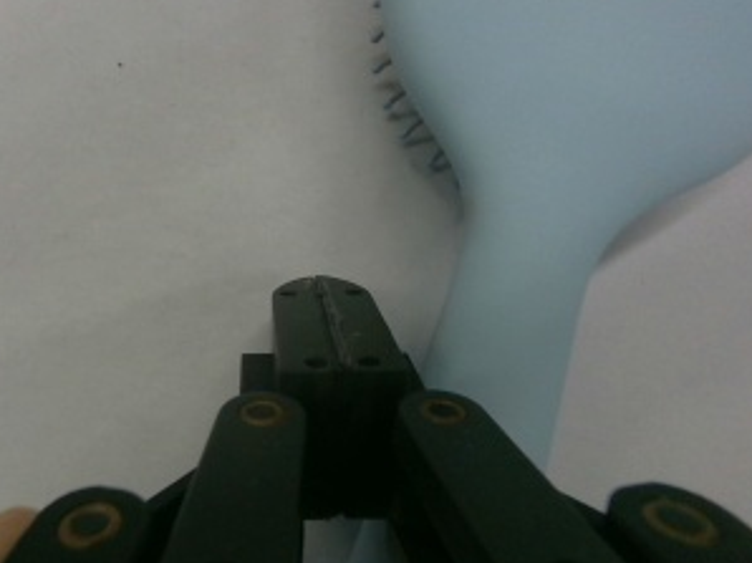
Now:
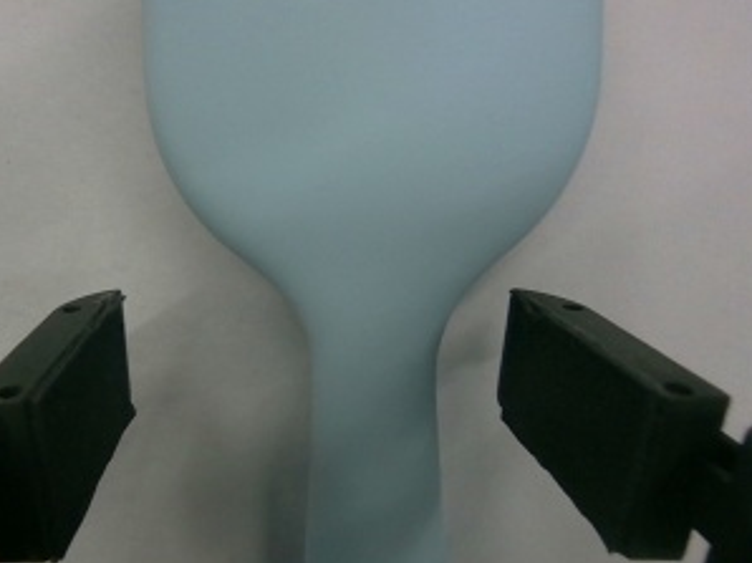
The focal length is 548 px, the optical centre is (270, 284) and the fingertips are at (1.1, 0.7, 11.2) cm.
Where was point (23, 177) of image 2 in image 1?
[188, 120]
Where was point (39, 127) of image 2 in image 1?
[204, 71]
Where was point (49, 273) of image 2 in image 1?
[212, 217]
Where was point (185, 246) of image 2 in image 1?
[354, 189]
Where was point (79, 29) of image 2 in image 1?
out of view
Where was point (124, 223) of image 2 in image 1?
[291, 166]
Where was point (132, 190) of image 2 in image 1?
[299, 134]
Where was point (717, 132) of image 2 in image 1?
out of view
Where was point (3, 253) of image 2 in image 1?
[165, 196]
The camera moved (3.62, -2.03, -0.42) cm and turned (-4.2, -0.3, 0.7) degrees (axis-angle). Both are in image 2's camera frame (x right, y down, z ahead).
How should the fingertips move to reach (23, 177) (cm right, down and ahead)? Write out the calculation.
In image 1: (188, 120)
Lens distortion: small
Corrected for the turn = (188, 120) rotated by (4.2, 0.3, -0.7) degrees = (187, 76)
Shift in x = 187 - 23 = 164 px
Pixels from centre = 187 - 270 = -83 px
Depth = (focal length · move right - pixels from centre · move ahead) / shift = (548 · 3.62 - (-83) · (-0.42)) / 164 = (1983.76 - 34.86) / 164 = 1948.9 / 164 = 11.9 cm
Right of the camera = (x - centre x) · depth / focal length = (23 - 270) · 11.9 / 548 = -5.4 cm
Down from the camera = (y - centre y) · depth / focal length = (177 - 284) · 11.9 / 548 = -2.3 cm
From the fingertips = (right, down, depth) - fingertips = (-5.4, -2.3, 11.9) - (1.1, 0.7, 11.2) = (-6.5, -3.0, 0.7) cm
Is that point where the fingertips would close? no
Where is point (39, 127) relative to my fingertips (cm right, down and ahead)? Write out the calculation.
In image 1: (204, 71)
Lens distortion: small
Corrected for the turn = (204, 71) rotated by (4.2, 0.3, -0.7) degrees = (202, 24)
Shift in x = 202 - 39 = 163 px
Pixels from centre = 202 - 270 = -68 px
Depth = (focal length · move right - pixels from centre · move ahead) / shift = (548 · 3.62 - (-68) · (-0.42)) / 163 = (1983.76 - 28.56) / 163 = 1955.2 / 163 = 12.0 cm
Right of the camera = (x - centre x) · depth / focal length = (39 - 270) · 12.0 / 548 = -5.1 cm
Down from the camera = (y - centre y) · depth / focal length = (127 - 284) · 12.0 / 548 = -3.4 cm
From the fingertips = (right, down, depth) - fingertips = (-5.1, -3.4, 12.0) - (1.1, 0.7, 11.2) = (-6.2, -4.1, 0.8) cm
Is that point where the fingertips would close? no
